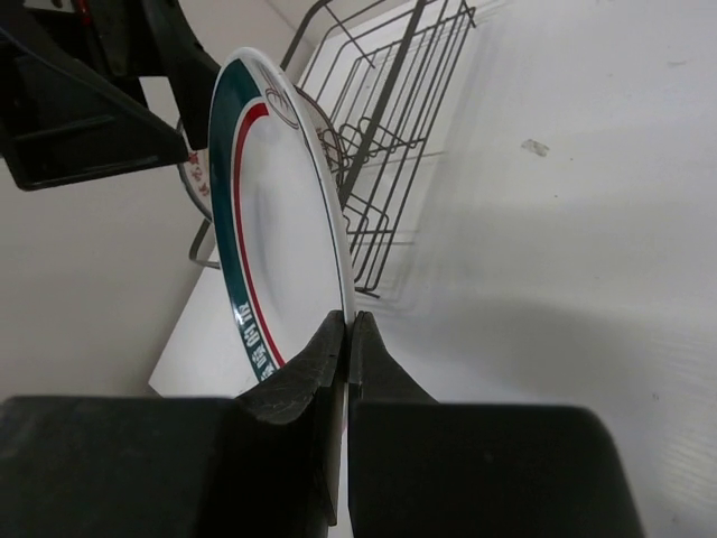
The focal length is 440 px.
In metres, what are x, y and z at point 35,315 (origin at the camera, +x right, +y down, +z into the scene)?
(-0.473, 0.071, 0.617)

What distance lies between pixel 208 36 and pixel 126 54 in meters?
0.560

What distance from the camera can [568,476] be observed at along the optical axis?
0.098ft

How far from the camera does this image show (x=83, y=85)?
0.191 meters

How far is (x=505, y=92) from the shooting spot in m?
0.444

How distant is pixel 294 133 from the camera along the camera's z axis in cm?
16.2

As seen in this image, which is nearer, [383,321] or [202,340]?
[383,321]

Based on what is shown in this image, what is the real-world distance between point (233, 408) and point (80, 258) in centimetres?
74.2

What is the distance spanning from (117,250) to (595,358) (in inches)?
26.52

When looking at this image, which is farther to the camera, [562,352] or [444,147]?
[444,147]

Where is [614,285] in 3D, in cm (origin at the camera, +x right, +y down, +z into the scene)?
(16.5, 1.3, 29.2)

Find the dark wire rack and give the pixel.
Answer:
(392, 101)

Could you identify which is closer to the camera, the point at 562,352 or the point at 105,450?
the point at 105,450

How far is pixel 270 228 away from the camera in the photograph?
21.4 centimetres

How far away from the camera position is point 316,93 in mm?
753

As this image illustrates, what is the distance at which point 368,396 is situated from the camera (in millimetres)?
78

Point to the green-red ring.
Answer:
(275,224)

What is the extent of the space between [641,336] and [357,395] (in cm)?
25.4

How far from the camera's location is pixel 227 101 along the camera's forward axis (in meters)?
0.205
